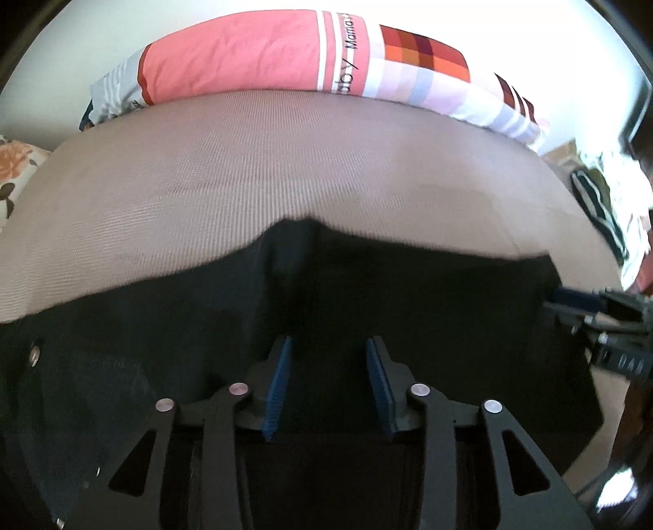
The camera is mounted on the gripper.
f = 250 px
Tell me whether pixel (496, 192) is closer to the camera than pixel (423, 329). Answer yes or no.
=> no
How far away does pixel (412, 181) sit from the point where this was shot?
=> roughly 22.7 cm
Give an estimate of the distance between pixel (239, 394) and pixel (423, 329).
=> roughly 10.5 cm
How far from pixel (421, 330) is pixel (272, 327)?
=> roughly 8.2 cm
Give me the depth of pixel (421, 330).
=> roughly 13.4 cm
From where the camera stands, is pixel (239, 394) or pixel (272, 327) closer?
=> pixel (239, 394)
